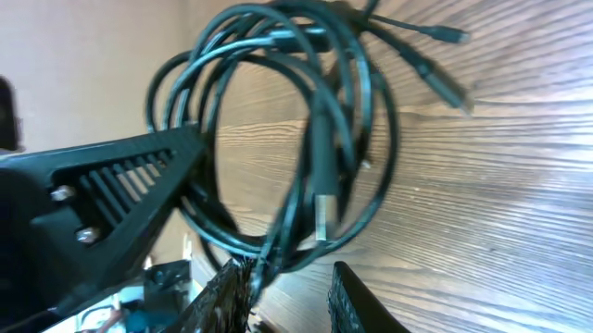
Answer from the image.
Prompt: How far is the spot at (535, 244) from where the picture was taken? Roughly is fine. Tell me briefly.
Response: The camera is 0.23m from the spot at (535, 244).

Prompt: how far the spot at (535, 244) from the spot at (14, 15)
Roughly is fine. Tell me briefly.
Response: Approximately 0.97m.

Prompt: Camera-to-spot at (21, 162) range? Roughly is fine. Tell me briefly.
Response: Around 0.12m.

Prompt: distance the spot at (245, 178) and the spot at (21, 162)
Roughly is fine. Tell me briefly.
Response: Roughly 0.48m.

